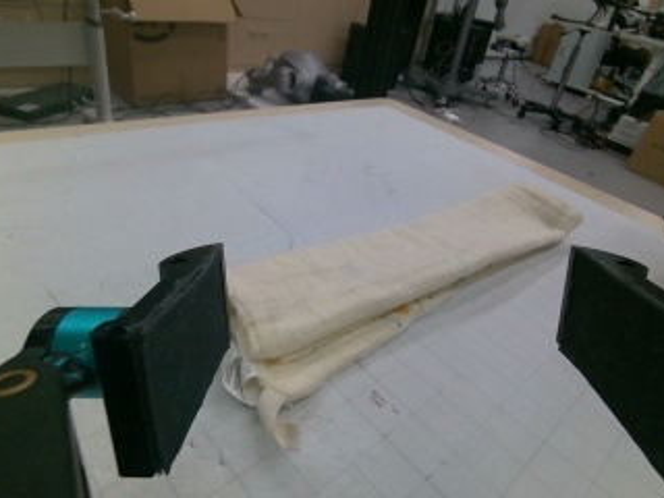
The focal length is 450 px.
is the camera less than 300 millimeters away from the surface at [252, 146]
Return JSON. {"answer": false}
Which sits closer to the camera, the cloth at pixel [378, 285] or the surface at [488, 34], in this frame? Return JSON. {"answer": "cloth at pixel [378, 285]"}
is the surface at [264, 411] behind the surface at [63, 391] depth-wise
Return JSON. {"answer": true}
The surface at [426, 129] is how far from the camera, in mm? Return JSON. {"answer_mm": 571}
How far apart, point to point, are the cloth at pixel [378, 285] and the surface at [426, 129], in mm? Return JSON. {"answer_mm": 379}
Does the surface at [277, 185] fall at a range of less than 650 millimeters from the camera? Return JSON. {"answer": true}
